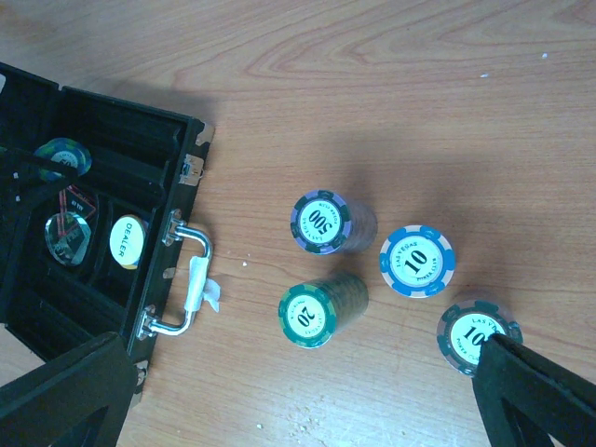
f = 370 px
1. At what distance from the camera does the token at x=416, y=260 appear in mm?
199 millimetres
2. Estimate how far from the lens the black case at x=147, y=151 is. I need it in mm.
373 millimetres
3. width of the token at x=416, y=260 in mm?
40 millimetres
